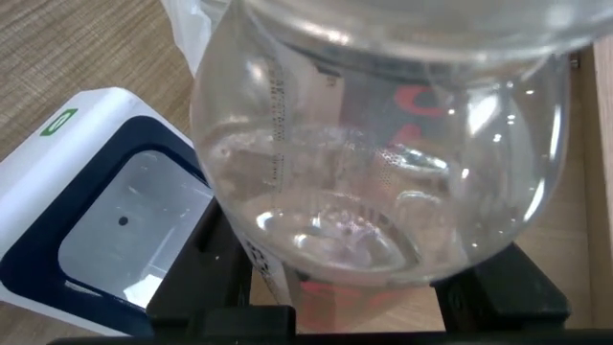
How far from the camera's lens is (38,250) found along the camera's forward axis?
0.492 ft

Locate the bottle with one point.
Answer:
[384, 182]

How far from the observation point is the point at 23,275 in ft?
0.482
